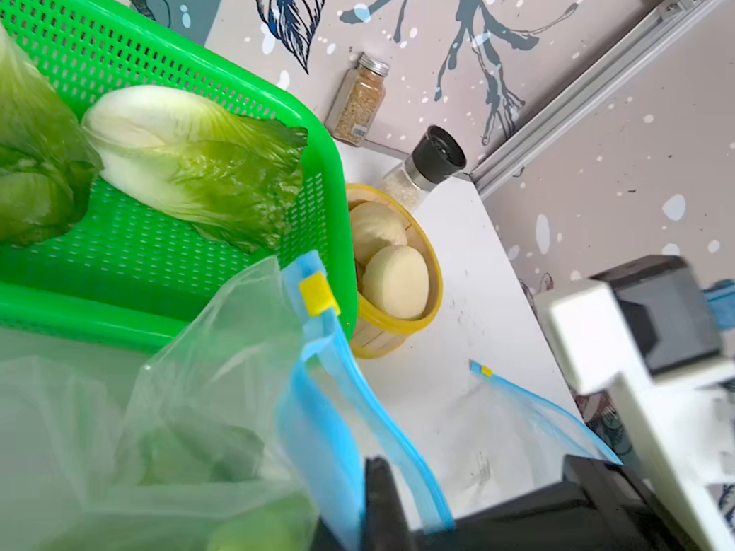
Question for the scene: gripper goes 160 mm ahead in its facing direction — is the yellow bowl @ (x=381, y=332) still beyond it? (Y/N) Y.
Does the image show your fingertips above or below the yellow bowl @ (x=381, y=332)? Below.
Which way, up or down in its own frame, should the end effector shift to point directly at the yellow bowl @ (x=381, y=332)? down
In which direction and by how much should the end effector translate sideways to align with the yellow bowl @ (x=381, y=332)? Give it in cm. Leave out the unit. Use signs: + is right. 2.8
